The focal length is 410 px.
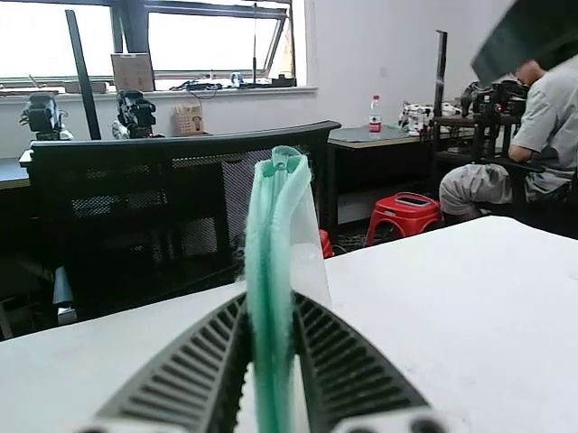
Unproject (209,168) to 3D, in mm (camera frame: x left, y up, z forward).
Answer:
(141, 88, 703)

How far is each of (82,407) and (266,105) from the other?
2738 millimetres

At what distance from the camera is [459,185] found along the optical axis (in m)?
1.706

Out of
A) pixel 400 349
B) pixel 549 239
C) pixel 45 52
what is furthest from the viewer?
pixel 45 52

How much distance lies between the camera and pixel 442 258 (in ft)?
1.887

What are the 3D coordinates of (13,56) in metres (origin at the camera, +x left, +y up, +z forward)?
(1.508, 0.886, 2.210)

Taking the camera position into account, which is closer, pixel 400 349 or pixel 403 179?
pixel 400 349

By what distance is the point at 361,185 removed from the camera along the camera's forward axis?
2384mm

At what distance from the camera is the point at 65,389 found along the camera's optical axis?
14.90 inches

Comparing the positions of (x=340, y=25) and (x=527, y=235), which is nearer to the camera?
(x=527, y=235)

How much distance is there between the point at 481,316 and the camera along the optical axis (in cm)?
44.0

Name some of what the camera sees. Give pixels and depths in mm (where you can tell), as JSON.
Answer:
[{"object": "zipper strip", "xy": [272, 299], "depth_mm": 120}, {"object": "black mesh chair", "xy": [163, 207]}]

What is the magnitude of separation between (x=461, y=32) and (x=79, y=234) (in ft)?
10.856

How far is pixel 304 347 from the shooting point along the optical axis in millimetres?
104

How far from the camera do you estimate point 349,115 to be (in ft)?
10.250

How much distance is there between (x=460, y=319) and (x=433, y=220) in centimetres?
148.0

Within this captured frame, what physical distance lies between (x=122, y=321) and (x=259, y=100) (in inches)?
102.01

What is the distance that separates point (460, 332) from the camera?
417 mm
